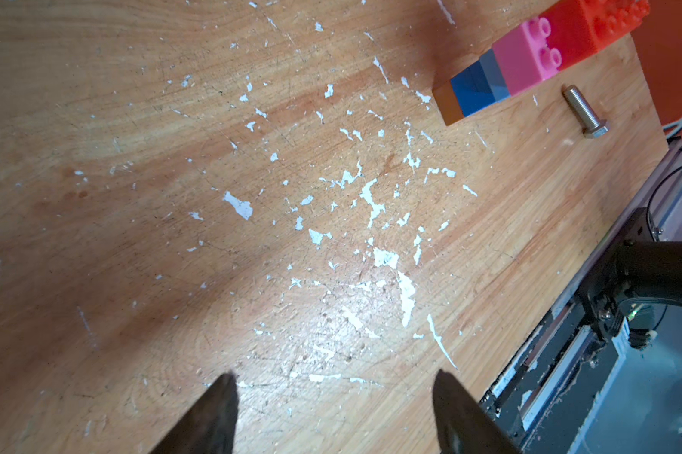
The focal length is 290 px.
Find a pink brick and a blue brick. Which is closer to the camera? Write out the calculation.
Pink brick: pixel (529, 62), depth ≈ 16.1 cm
Blue brick: pixel (491, 69), depth ≈ 18.6 cm
Depths: 16.1 < 18.6
Answer: pink brick
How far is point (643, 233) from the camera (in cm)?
38.8
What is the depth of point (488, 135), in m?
0.282
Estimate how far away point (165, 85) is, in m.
0.167
